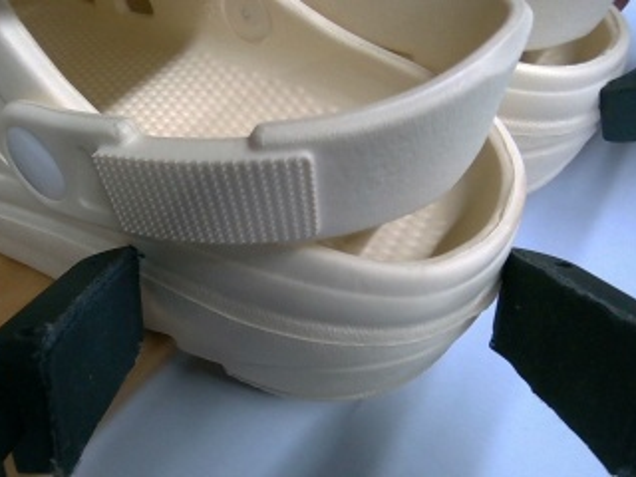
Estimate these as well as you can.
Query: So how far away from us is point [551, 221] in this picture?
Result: 18.0 cm.
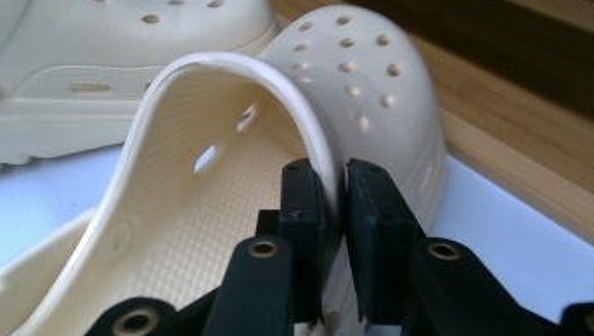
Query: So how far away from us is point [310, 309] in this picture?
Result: 7.8 cm.
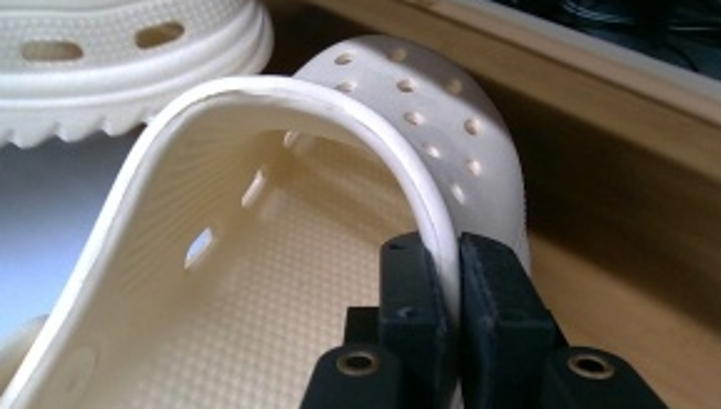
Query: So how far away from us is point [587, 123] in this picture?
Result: 29.9 cm.
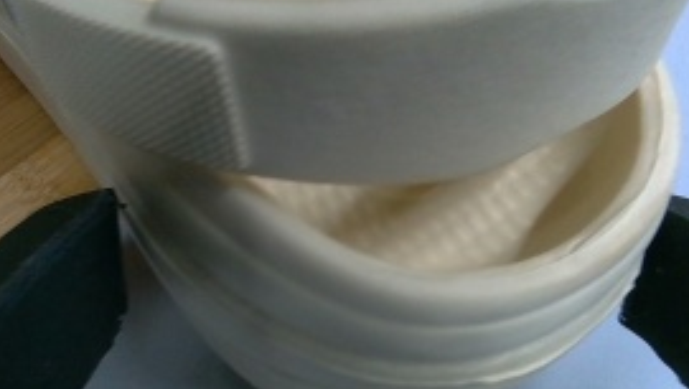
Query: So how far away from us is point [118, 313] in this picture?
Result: 8.7 cm.
